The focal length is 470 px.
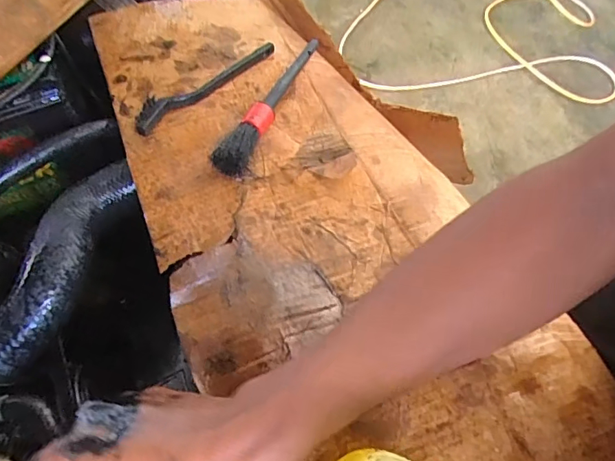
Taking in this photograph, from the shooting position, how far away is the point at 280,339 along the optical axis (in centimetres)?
32.6

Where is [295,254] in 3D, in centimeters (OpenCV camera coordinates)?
(-0.9, 1.9, 36.7)

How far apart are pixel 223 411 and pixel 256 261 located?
0.12 metres

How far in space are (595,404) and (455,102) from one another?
5.615 ft

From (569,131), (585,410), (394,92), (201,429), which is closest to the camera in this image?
(201,429)

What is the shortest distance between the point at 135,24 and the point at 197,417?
17.29 inches

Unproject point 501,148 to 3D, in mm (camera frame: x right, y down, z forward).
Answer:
(711, -298, 1732)

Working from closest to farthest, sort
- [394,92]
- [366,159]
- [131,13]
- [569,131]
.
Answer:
[366,159] < [131,13] < [569,131] < [394,92]

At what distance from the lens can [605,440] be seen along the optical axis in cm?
32.1

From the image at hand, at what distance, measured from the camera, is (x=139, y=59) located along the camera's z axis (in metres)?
0.49

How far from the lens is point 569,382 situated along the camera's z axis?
344 mm

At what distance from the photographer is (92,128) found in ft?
1.48

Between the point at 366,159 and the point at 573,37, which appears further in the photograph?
the point at 573,37

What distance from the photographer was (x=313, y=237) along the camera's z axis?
382mm

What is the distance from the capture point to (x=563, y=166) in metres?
0.29

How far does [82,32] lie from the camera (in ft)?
1.72

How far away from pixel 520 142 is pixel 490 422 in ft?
5.38

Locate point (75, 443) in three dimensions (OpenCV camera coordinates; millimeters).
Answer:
(-118, 108, 241)

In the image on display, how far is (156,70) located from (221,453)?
1.255 feet

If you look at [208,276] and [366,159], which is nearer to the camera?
[208,276]

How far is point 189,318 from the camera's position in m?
0.33

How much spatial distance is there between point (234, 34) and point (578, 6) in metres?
2.22
